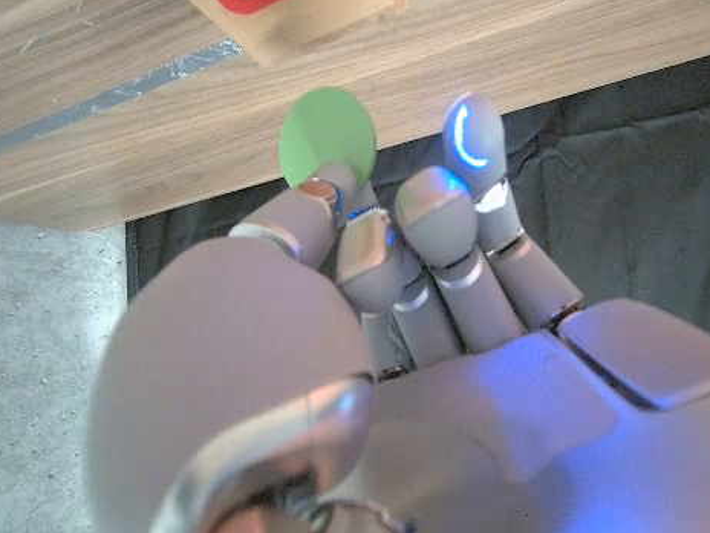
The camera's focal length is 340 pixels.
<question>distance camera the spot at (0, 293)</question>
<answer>62.1 cm</answer>
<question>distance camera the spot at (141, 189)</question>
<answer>56.7 cm</answer>
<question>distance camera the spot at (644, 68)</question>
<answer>40.4 cm</answer>
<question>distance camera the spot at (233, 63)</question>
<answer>33.2 cm</answer>
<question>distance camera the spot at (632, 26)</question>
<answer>33.3 cm</answer>
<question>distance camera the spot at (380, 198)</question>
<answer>54.3 cm</answer>
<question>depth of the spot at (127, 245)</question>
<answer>75.1 cm</answer>
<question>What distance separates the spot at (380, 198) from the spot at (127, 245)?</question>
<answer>53.8 cm</answer>
